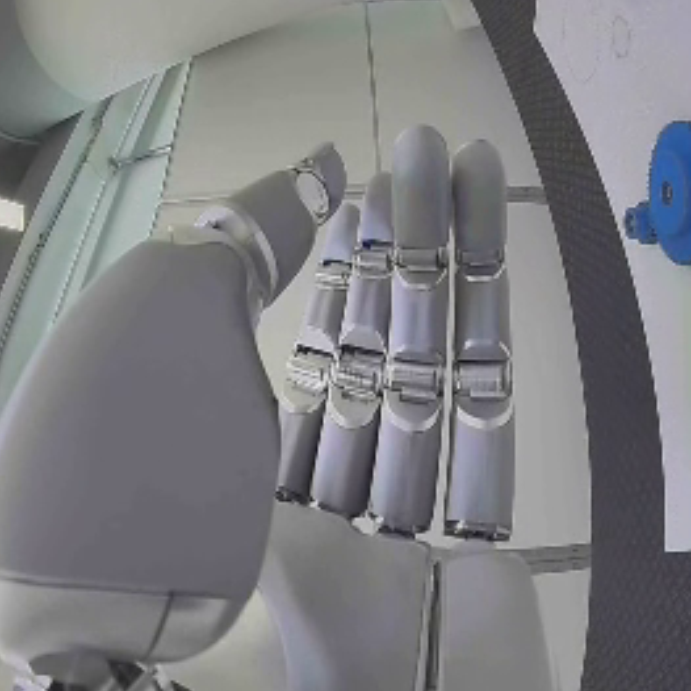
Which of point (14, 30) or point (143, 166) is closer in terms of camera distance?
point (14, 30)

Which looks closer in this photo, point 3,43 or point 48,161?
point 3,43

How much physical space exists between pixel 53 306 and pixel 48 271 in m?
0.14

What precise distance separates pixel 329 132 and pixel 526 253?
730 millimetres

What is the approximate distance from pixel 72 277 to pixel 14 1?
105.0 cm

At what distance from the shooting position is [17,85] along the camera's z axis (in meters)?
0.89

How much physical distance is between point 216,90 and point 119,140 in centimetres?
86.1

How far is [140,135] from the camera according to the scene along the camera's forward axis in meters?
1.68

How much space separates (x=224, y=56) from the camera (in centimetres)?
143.9

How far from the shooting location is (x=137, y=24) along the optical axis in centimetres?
90.1

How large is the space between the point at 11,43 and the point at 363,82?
146.0 centimetres

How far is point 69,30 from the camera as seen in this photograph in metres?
0.82

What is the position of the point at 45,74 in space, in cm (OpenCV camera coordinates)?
(-117.9, -89.7, 92.2)

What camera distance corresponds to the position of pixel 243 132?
124.7cm

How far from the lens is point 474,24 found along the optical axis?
48.89 inches

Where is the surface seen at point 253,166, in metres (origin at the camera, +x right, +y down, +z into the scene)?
(-0.314, -0.514, 1.180)

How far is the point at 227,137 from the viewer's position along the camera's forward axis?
1.25 meters

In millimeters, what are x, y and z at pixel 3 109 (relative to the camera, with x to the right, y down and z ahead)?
(-1476, -845, 932)

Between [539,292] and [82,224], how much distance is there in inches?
78.26

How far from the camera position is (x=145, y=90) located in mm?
1805
